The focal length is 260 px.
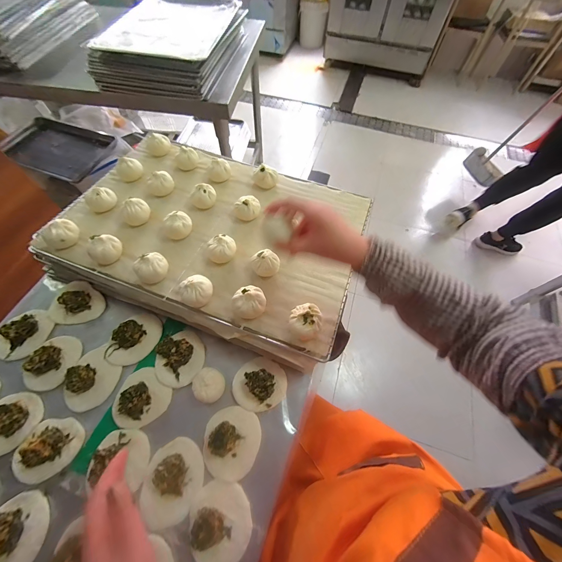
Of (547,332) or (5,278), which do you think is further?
(5,278)

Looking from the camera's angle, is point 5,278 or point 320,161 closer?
point 5,278

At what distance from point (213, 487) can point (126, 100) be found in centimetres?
120.3

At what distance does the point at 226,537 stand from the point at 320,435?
0.202 m

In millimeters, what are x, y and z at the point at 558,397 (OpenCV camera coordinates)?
(210, 88, 194)

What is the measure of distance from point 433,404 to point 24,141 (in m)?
2.852

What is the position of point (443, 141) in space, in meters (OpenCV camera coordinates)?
(1.362, -1.165, 2.151)

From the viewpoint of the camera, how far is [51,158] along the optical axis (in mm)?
1471

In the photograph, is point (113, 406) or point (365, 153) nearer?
point (113, 406)

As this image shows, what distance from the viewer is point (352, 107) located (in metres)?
2.290

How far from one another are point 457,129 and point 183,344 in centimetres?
267.1

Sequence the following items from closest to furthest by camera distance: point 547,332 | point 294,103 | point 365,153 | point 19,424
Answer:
point 547,332
point 19,424
point 365,153
point 294,103

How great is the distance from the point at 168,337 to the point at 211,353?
85 mm

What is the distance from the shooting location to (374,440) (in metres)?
0.447

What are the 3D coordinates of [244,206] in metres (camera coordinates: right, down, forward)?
(-0.072, -0.149, 0.515)

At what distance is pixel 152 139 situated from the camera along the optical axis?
0.618 metres

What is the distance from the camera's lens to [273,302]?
1.460ft

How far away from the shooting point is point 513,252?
155.4 cm

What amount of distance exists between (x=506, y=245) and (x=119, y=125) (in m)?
2.491

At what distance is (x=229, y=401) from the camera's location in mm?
447

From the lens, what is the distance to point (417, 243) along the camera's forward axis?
1682mm

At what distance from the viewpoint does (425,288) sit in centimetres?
31.4

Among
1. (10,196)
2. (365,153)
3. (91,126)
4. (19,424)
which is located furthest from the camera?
(365,153)
